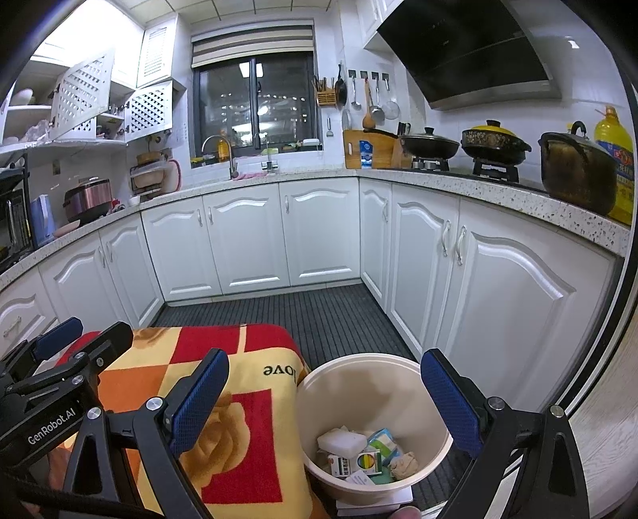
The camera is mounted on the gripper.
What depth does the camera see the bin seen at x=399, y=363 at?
The camera is 424 mm from the bin seen at x=399, y=363.

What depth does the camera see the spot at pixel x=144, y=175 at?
I'd say 1374 mm.

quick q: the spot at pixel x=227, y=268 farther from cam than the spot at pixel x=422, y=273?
Yes

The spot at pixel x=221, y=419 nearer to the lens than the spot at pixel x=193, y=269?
Yes

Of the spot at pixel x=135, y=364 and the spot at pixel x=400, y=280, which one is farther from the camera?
The farther one is the spot at pixel x=400, y=280.

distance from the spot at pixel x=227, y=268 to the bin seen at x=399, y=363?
It comes to 1307 mm.

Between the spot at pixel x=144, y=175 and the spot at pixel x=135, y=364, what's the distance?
My estimate is 1737 mm.

